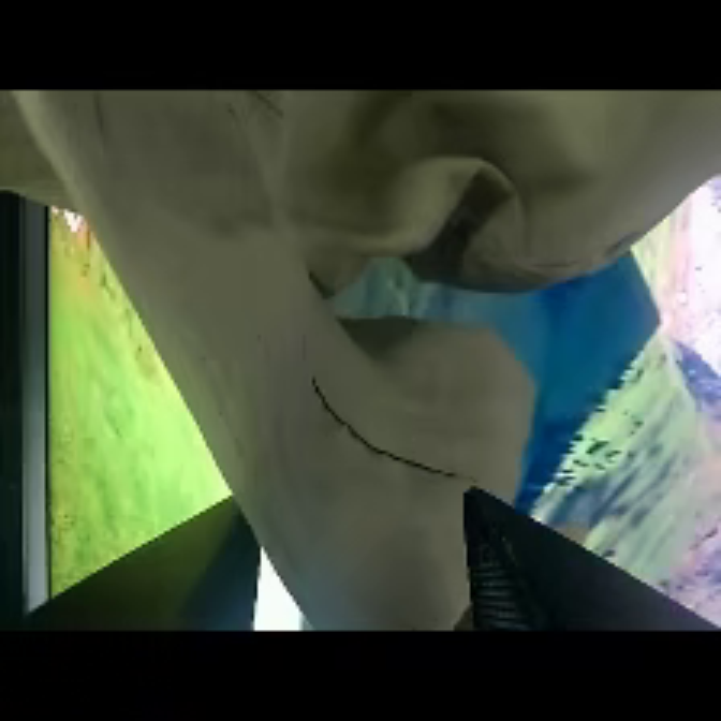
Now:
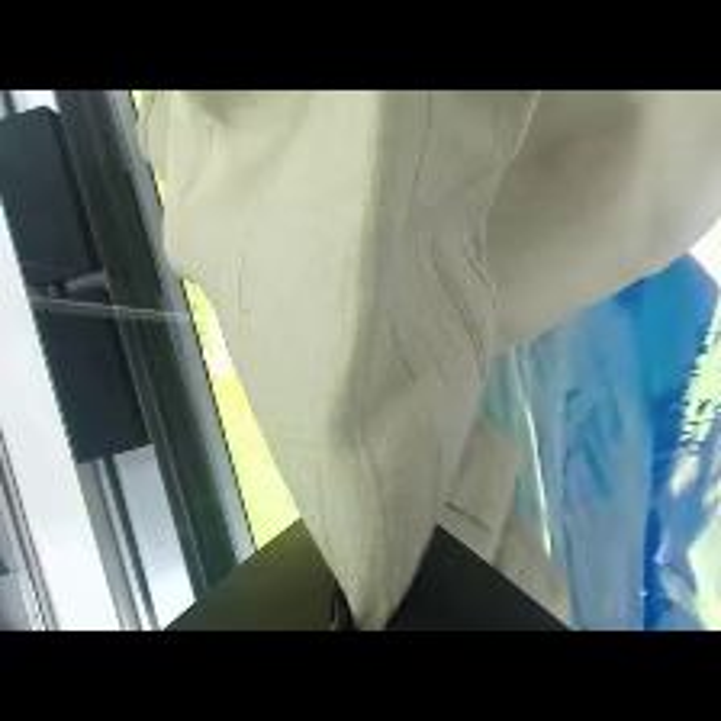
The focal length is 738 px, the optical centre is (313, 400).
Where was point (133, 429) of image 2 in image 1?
out of view
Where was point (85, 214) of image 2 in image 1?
out of view
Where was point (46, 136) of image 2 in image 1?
out of view
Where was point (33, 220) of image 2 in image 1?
out of view
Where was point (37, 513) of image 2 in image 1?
out of view
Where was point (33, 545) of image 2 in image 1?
out of view
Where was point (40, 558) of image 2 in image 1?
out of view
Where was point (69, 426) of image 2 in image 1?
out of view
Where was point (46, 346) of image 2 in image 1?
out of view
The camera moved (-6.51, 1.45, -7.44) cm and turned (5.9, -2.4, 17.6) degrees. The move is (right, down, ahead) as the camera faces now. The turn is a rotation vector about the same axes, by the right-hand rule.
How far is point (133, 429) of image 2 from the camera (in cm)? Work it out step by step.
In image 1: out of view, so can't triangulate
Depth by eye ~ 46.5 cm
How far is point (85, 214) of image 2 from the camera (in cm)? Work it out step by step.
In image 1: out of view, so can't triangulate
Depth by eye ~ 45.4 cm
